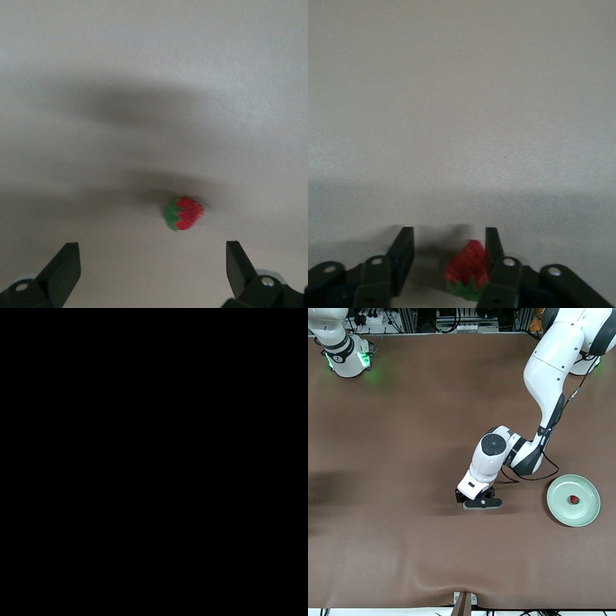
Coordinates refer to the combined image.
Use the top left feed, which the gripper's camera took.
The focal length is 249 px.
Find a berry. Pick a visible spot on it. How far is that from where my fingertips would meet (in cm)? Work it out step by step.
Where the fingertips would meet: at (153, 245), depth ≈ 16.4 cm
Berry: at (184, 214), depth ≈ 21.9 cm
Forward = object depth − fingertip depth = 21.9 − 16.4 = 5.5 cm
Right of the fingertips ≈ 2.4 cm
Down from the fingertips ≈ -0.7 cm
Straight-line distance = √(forward² + right² + down²) = √(5.5² + 2.4² + (-0.7)²) = 6.0 cm
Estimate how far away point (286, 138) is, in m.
0.23
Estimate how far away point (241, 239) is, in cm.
24.8
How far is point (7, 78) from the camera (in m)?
0.22
